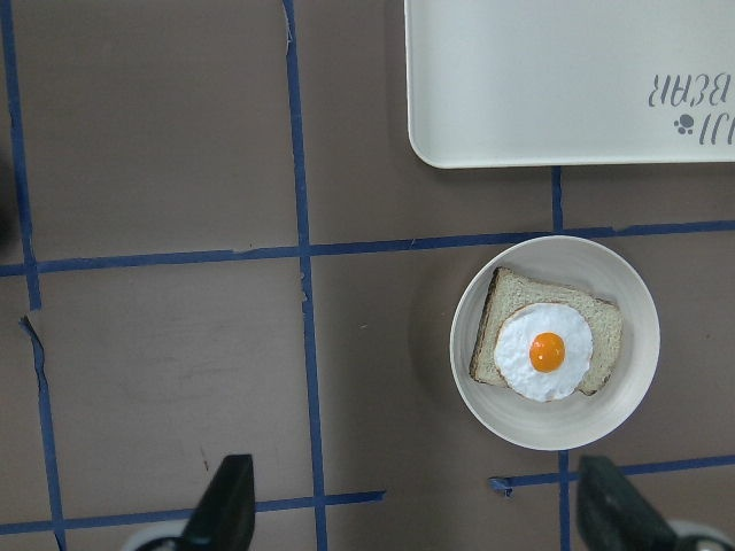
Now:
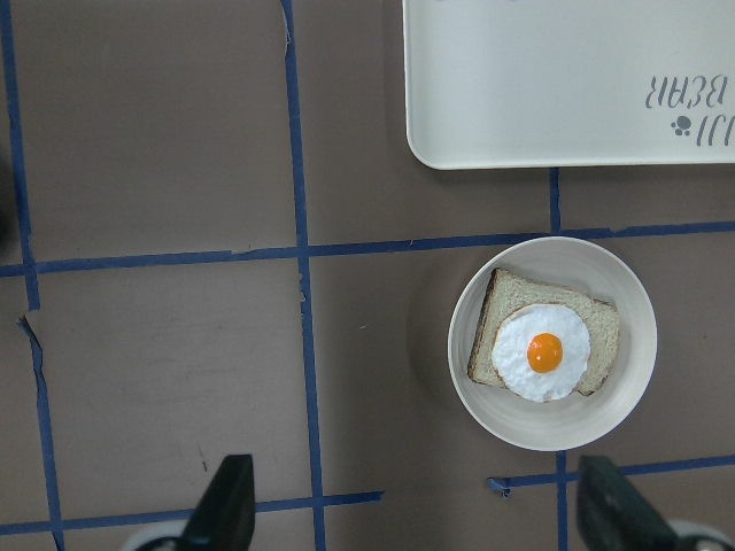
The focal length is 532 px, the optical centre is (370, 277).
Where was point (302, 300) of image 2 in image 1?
[304, 299]
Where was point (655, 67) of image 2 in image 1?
[657, 65]
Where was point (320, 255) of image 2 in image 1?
[322, 254]
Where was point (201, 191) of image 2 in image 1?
[202, 190]
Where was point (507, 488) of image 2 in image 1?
[509, 488]
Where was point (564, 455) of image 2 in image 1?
[566, 454]
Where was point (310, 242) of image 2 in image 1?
[311, 242]
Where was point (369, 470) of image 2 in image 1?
[370, 469]
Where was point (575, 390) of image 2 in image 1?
[578, 390]
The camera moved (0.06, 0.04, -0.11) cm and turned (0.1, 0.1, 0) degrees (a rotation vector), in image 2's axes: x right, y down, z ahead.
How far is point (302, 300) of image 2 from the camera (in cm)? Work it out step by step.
Same point in image 1: (304, 299)
Lens distortion: small
Corrected for the turn = (304, 299) rotated by (-0.1, -0.1, 0) degrees = (303, 300)
Disparity in x = 303 - 302 = 1 px, too small to triangulate
Estimated depth ≈ 49.0 cm
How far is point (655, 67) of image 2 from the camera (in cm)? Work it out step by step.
Same point in image 1: (657, 65)
Lens distortion: small
Corrected for the turn = (657, 65) rotated by (-0.1, -0.1, 0) degrees = (656, 66)
Disparity in x = 656 - 655 = 1 px, too small to triangulate
Estimated depth ≈ 50.2 cm
